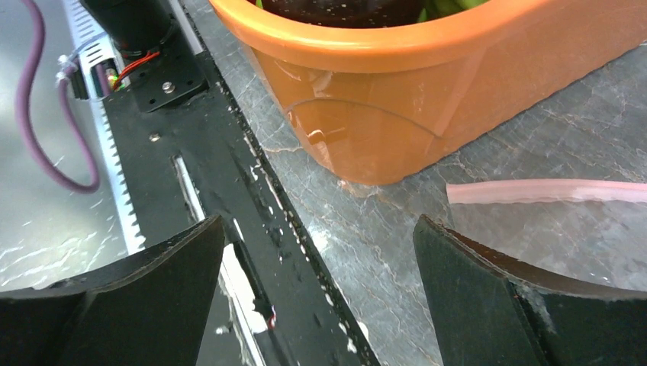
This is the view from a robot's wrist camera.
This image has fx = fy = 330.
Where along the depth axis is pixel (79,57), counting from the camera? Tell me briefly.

Pixel (79,57) appears at a camera distance of 36.7cm.

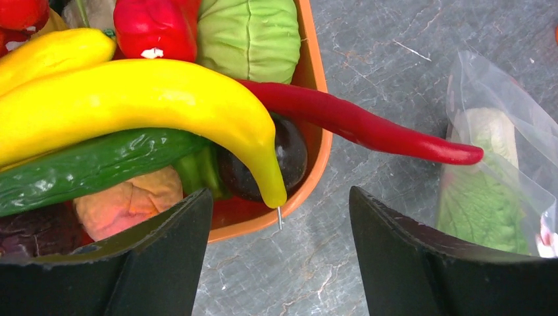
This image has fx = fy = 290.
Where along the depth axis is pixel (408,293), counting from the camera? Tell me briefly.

Pixel (408,293) appears at a camera distance of 8.0cm.

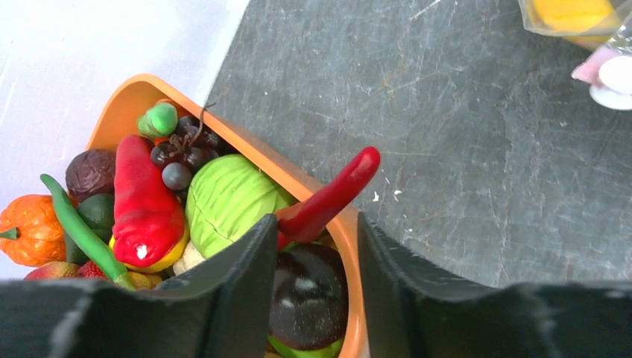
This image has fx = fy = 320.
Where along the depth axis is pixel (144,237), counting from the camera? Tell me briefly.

Pixel (144,237) appears at a camera distance of 20.7cm.

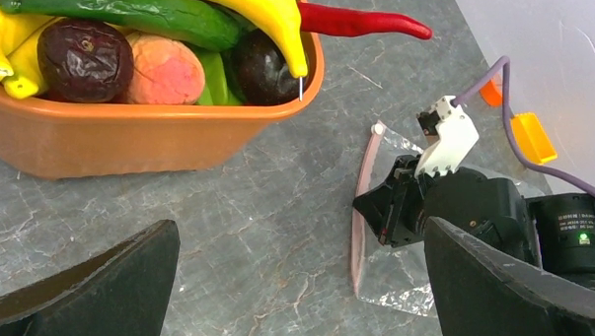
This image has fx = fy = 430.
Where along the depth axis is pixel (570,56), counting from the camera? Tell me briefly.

Pixel (570,56) appears at a camera distance of 78.2cm.

